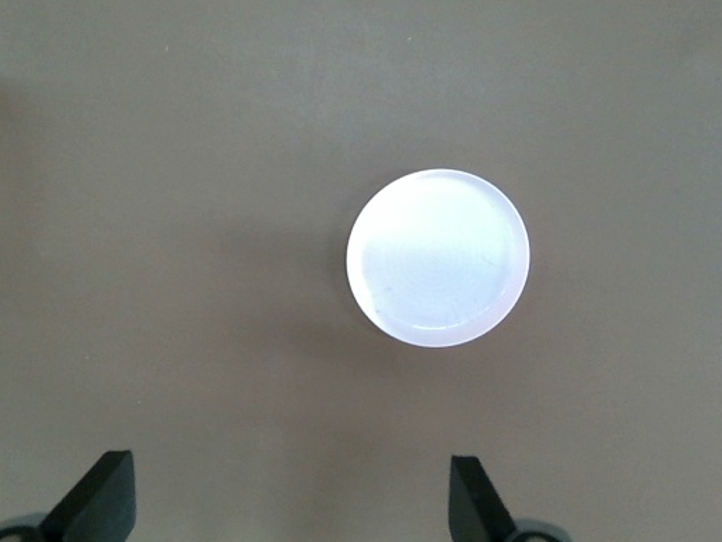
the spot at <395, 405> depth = 610 millimeters
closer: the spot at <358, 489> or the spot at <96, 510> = the spot at <96, 510>
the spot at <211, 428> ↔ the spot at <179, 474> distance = 76 millimeters
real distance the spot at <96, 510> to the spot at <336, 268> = 460 millimeters
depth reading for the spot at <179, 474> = 633 millimeters
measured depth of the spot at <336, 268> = 577 millimeters
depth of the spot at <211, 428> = 619 millimeters
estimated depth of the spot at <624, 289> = 579 millimeters
